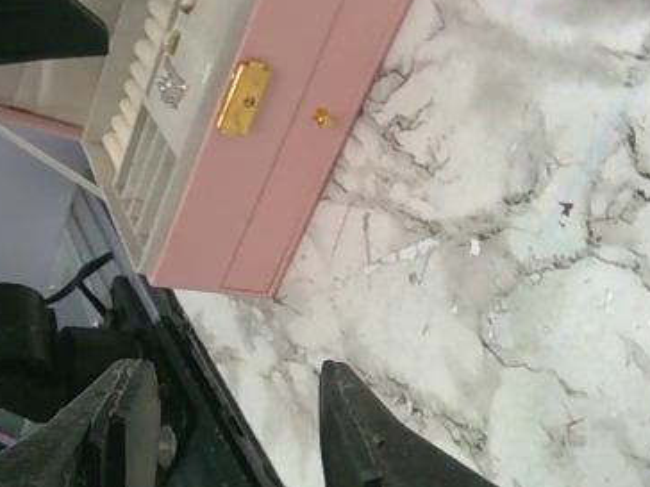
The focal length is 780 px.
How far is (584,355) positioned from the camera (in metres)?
0.279

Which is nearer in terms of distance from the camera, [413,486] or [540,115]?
[413,486]

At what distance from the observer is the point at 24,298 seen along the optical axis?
0.531 meters

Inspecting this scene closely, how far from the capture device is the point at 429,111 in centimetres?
36.5

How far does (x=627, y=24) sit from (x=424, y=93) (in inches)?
4.14

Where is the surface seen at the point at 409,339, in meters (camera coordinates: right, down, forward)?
(0.038, 0.044, 0.354)

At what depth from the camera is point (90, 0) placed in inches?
19.49

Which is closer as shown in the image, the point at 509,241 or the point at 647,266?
the point at 647,266

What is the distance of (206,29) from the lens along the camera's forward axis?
397 mm

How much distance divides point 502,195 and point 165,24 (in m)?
0.250

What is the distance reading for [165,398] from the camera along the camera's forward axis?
54.7cm

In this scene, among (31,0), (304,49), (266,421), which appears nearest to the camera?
(31,0)

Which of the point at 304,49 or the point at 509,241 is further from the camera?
the point at 304,49

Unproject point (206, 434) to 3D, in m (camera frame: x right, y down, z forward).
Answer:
(-0.079, 0.126, 0.501)

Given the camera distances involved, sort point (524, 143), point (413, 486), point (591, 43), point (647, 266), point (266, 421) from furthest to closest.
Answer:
point (266, 421) > point (524, 143) > point (591, 43) > point (647, 266) > point (413, 486)

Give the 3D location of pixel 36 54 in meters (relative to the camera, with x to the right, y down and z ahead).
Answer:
(-0.134, -0.088, 0.352)

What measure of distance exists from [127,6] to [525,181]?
0.988 ft

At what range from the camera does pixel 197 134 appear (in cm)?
37.8

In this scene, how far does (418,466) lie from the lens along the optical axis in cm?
8.9

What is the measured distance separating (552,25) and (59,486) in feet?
0.926

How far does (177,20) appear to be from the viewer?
43.8 cm

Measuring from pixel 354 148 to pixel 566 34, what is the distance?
0.432 feet

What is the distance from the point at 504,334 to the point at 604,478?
6.7 cm
